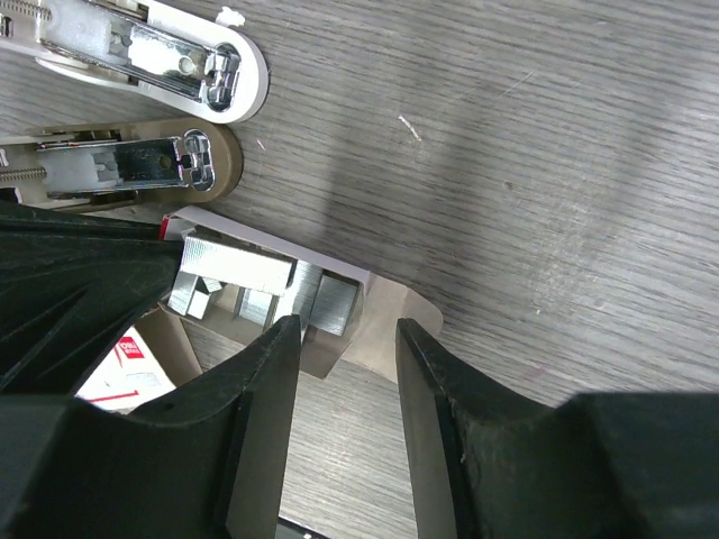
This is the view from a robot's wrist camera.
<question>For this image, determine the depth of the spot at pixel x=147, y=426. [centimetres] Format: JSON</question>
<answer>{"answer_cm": 4.2}</answer>
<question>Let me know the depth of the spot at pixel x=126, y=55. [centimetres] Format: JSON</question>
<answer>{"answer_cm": 12.9}</answer>
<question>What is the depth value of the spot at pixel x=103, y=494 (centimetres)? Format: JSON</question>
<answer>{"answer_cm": 4.1}</answer>
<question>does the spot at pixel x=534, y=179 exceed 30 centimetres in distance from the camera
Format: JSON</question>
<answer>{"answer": false}</answer>
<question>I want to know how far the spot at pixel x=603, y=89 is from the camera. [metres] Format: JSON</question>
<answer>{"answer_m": 0.118}</answer>
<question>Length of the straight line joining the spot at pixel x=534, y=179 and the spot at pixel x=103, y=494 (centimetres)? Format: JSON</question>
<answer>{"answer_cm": 12.6}</answer>
